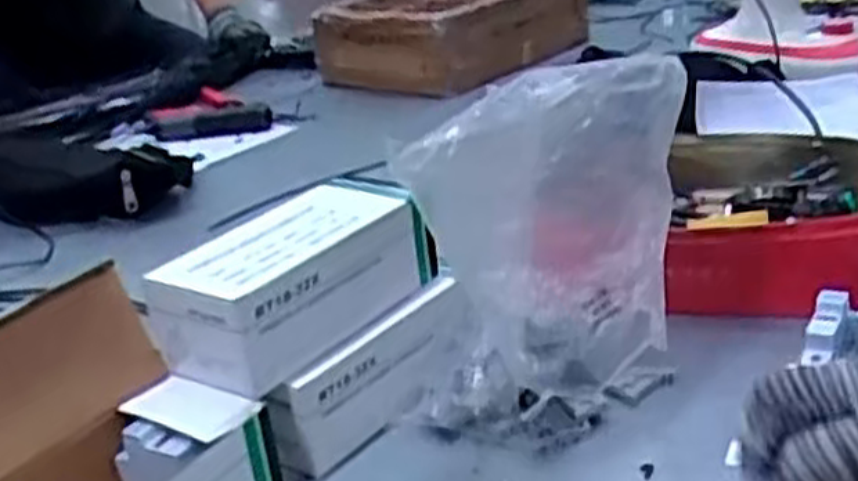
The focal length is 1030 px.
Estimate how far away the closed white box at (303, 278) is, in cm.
69.4
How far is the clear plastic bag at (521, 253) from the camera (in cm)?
67.3
